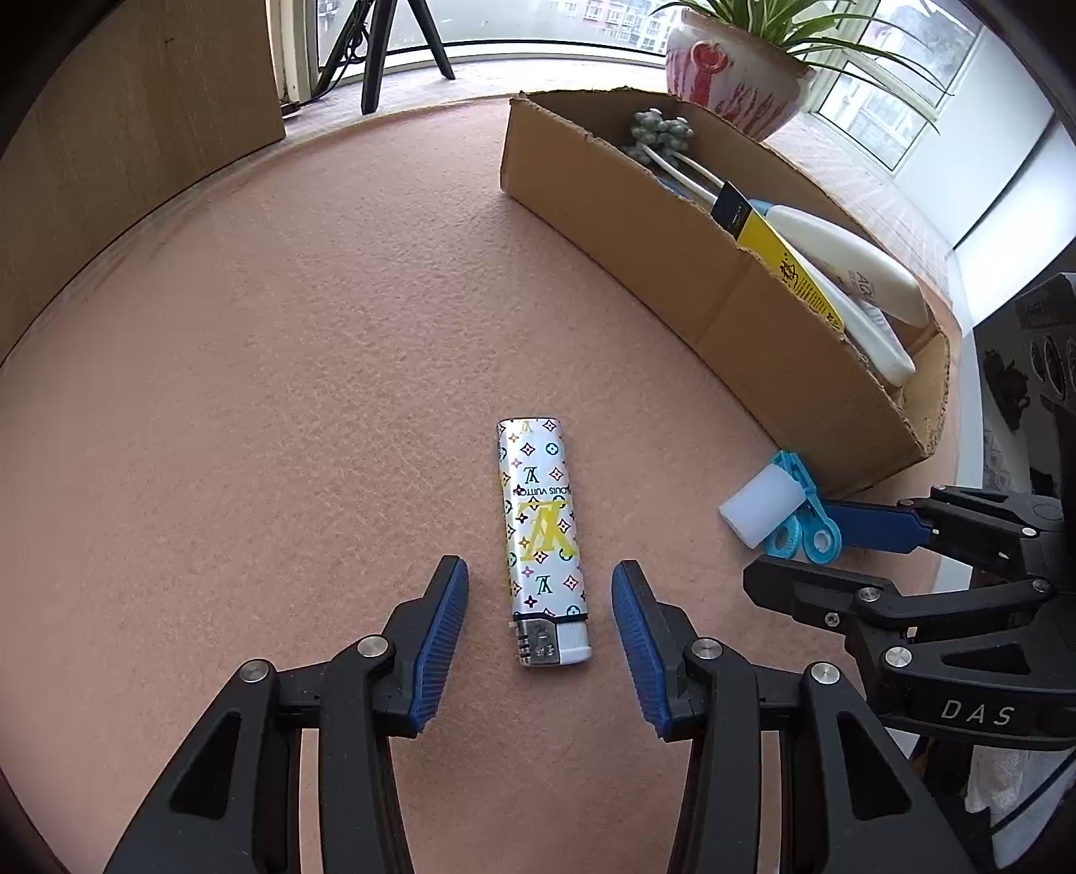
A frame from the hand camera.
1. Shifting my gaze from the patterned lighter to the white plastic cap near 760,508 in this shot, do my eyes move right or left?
Right
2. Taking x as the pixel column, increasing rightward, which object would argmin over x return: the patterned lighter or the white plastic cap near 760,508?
The patterned lighter
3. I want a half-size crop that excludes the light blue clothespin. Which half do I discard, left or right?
Right
